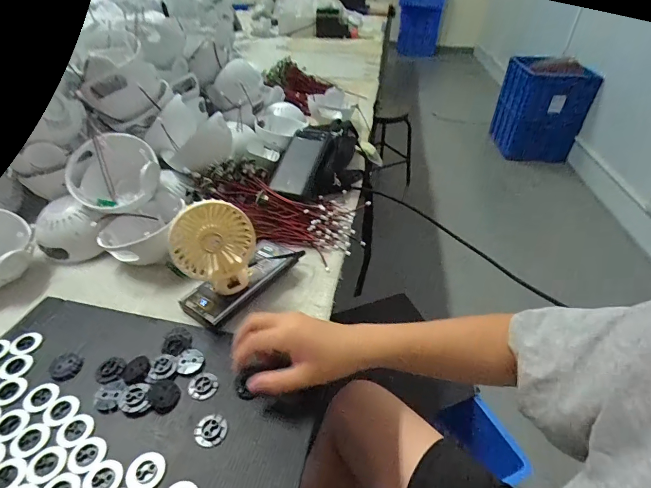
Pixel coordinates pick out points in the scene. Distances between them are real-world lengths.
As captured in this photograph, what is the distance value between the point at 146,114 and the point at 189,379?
43.0 cm

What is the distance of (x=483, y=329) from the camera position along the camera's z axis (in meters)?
0.385

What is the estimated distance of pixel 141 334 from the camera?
40.7 centimetres

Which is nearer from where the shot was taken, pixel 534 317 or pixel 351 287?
pixel 534 317

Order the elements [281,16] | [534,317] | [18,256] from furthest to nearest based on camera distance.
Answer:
[281,16]
[18,256]
[534,317]

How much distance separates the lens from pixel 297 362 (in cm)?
33.0

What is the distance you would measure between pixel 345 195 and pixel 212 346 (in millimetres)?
365

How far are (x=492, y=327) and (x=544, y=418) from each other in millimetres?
97

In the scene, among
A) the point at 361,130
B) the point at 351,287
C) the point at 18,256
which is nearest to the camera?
the point at 18,256

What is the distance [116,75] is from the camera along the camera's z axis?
52.4 cm

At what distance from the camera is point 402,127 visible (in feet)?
6.563

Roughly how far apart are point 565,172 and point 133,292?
7.004 ft

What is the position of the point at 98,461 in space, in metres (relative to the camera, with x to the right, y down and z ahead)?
(-0.191, 0.183, 0.302)

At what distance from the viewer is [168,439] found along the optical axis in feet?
1.047

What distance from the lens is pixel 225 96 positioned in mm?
726

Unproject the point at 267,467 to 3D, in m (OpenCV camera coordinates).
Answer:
(-0.049, 0.190, 0.305)

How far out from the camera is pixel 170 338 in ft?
1.299

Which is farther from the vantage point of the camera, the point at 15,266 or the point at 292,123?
the point at 292,123

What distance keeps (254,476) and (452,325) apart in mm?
241

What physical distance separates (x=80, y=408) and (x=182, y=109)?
45.9 centimetres

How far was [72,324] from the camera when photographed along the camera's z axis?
1.364 ft

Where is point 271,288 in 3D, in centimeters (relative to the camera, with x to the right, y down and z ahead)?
(-7.0, 5.7, 46.3)

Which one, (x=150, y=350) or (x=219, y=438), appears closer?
(x=219, y=438)
